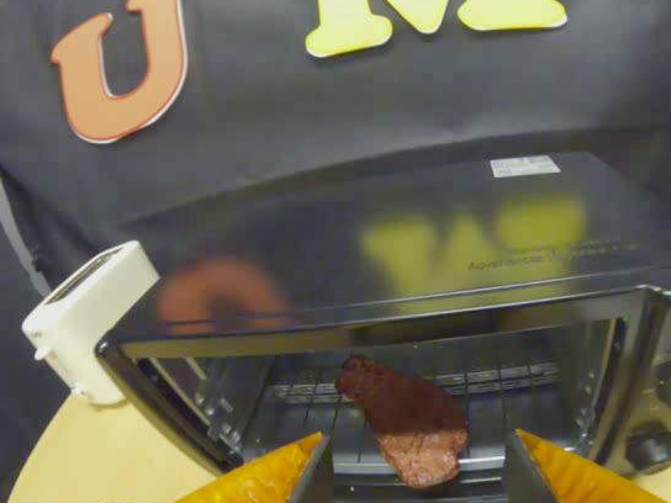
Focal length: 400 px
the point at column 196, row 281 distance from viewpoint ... 22 centimeters.
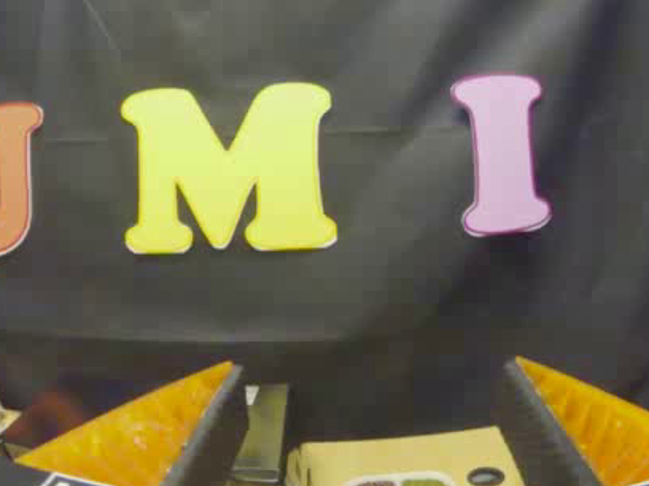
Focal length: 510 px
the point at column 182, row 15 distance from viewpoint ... 75 centimeters.
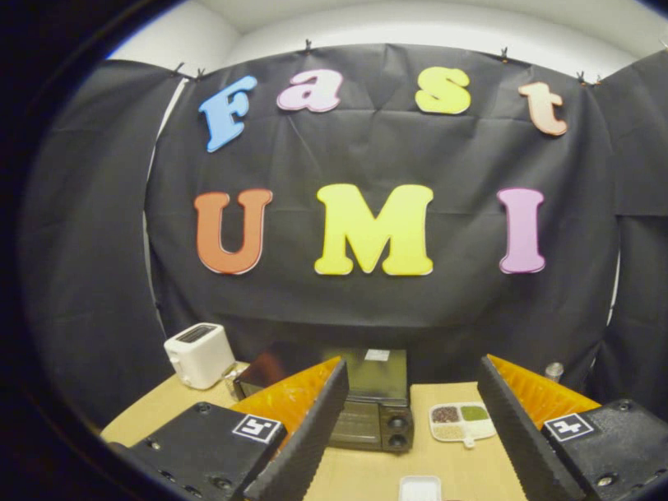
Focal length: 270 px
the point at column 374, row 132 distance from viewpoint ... 76 centimeters.
